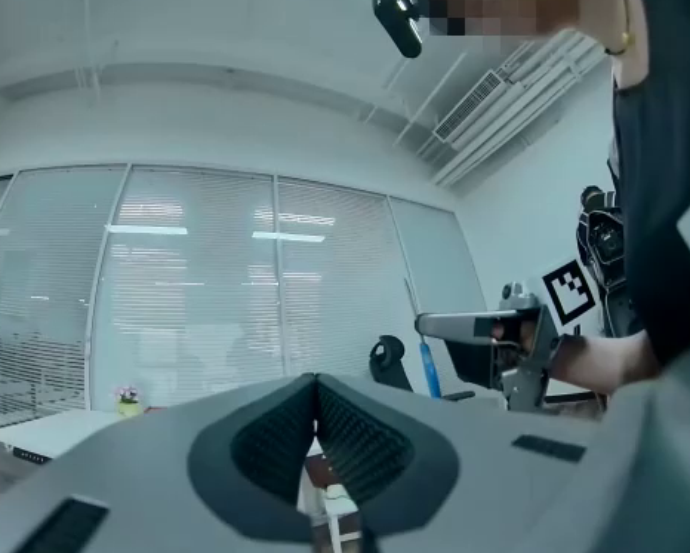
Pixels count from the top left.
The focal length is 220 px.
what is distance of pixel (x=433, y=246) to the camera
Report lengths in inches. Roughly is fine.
It's 80 in away.
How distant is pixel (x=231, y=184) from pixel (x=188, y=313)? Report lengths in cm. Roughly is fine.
~89 cm
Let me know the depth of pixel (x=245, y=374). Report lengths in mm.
Somewhere near 1043 mm.
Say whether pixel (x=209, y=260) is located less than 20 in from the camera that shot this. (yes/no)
No
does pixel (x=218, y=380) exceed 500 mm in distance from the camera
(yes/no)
Yes
